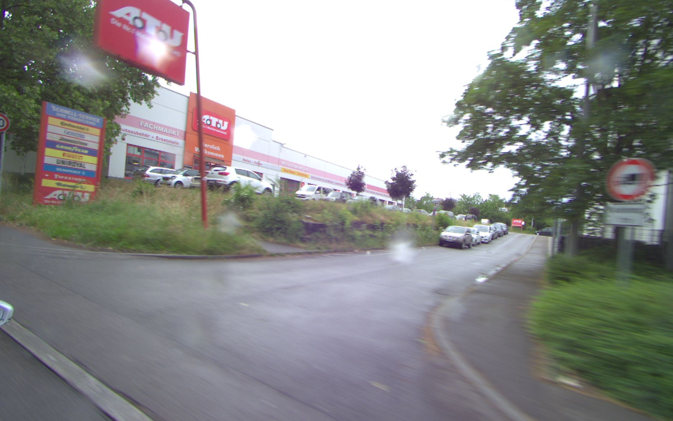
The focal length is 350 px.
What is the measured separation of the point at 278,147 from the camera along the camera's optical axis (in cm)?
4014

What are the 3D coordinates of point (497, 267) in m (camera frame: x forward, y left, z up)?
(15.03, -6.93, -1.98)

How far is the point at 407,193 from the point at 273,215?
18.0 meters

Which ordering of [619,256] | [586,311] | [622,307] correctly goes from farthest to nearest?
[619,256], [586,311], [622,307]

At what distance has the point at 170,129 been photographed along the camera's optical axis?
28765 mm

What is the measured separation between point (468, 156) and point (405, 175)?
17941mm

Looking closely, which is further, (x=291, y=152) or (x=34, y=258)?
(x=291, y=152)

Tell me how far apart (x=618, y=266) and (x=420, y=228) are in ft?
53.0

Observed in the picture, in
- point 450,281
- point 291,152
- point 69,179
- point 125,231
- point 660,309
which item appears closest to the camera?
point 660,309

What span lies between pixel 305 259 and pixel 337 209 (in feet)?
21.1

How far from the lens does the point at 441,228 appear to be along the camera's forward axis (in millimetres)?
28527

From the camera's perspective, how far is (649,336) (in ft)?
11.8

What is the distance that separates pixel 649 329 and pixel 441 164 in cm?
1019

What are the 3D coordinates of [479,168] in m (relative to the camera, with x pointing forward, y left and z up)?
(14.31, -5.85, 2.03)

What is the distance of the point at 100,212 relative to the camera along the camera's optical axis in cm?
1076

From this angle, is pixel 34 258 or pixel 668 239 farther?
pixel 668 239

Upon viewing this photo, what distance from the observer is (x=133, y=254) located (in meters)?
7.77

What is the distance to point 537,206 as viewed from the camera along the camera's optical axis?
34.3 ft

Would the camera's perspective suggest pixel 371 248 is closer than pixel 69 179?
No

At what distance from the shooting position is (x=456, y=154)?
507 inches

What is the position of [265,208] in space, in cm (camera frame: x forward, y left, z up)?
(1548, 324, 49)

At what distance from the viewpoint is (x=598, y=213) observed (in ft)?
50.4

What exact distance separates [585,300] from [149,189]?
20.9 m
